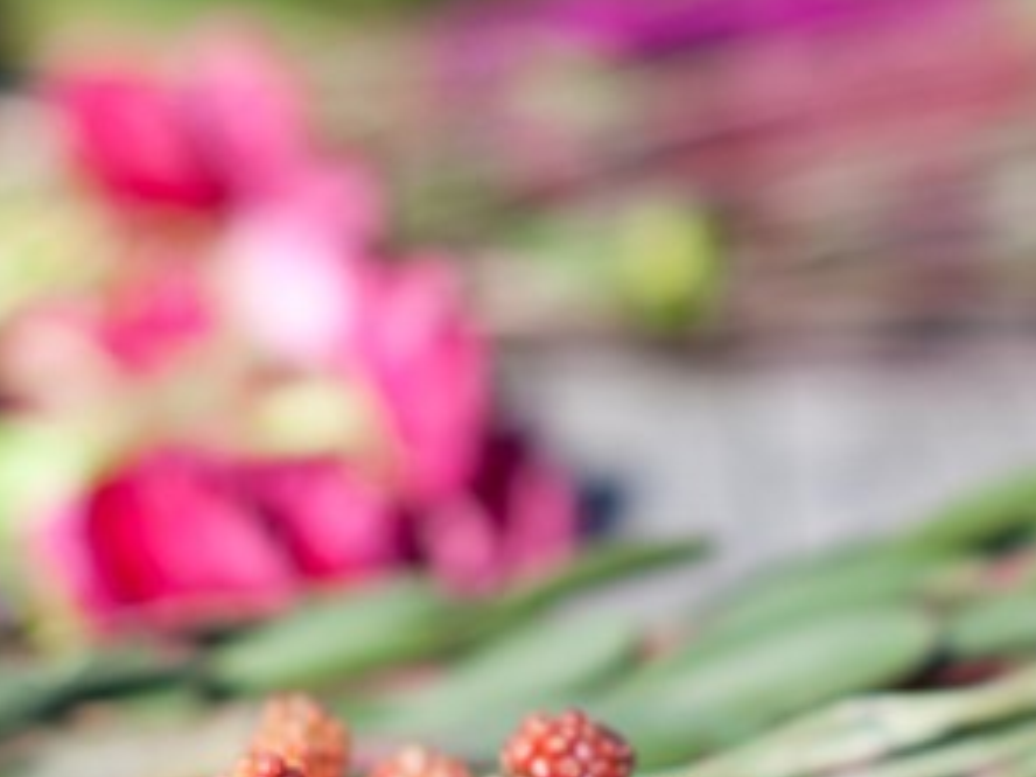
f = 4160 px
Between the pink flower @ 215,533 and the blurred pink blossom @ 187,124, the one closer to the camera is the pink flower.
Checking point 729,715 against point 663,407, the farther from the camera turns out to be point 663,407.
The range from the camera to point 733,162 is 916mm.
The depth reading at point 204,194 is 811mm.
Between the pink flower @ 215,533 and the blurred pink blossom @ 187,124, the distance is 159mm.
